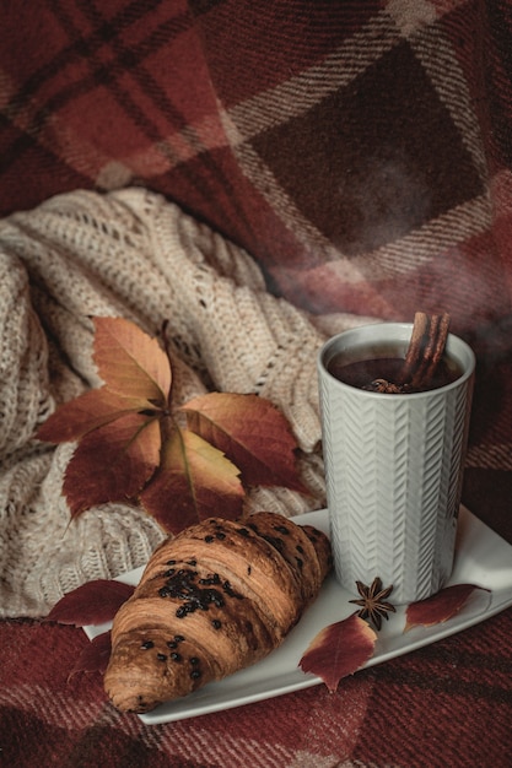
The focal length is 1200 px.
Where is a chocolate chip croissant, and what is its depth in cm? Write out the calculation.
Position in the image: (213, 605)
Endpoints: (107, 688), (313, 529)
Apparent span = √((313 - 107)² + (688 - 529)²) = 260 px
Physical span ≈ 13.0 cm
Distance from the camera = focal length · physical span / apparent span = 1200 · 13.0 / 260 = 60.0 cm
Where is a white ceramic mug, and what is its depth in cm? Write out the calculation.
Position in the image: (394, 468)
Endpoints: (389, 323), (397, 602)
Apparent span = √((397 - 389)² + (602 - 323)²) = 279 px
Physical span ≈ 14.6 cm
Distance from the camera = focal length · physical span / apparent span = 1200 · 14.6 / 279 = 62.8 cm
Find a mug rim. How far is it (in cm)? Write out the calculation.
Position in the image: (397, 334)
Endpoints: (318, 351), (475, 364)
Apparent span = √((475 - 318)² + (364 - 351)²) = 158 px
Physical span ≈ 8.3 cm
Distance from the camera = focal length · physical span / apparent span = 1200 · 8.3 / 158 = 63.0 cm
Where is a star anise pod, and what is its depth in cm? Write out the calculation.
Position in the image: (373, 602)
Endpoints: (373, 579), (380, 628)
Apparent span = √((380 - 373)² + (628 - 579)²) = 49 px
Physical span ≈ 2.6 cm
Distance from the camera = focal length · physical span / apparent span = 1200 · 2.6 / 49 = 63.7 cm
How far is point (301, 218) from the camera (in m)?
0.85
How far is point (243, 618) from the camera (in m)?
0.59
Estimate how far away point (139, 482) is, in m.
0.72
